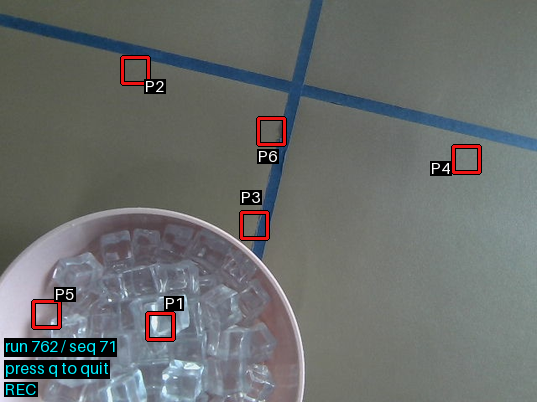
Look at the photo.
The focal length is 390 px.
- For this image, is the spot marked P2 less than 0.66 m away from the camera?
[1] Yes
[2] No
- [1] Yes
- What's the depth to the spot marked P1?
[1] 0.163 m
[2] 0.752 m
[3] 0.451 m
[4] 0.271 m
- [4] 0.271 m
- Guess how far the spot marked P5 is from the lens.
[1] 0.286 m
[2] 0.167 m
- [1] 0.286 m
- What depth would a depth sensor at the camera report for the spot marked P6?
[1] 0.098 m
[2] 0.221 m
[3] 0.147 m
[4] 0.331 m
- [4] 0.331 m
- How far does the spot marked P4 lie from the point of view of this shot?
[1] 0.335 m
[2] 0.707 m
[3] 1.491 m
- [1] 0.335 m
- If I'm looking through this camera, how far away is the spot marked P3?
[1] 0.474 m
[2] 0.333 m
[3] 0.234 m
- [2] 0.333 m
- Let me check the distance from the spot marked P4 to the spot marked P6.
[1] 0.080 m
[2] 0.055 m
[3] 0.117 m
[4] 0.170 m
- [4] 0.170 m
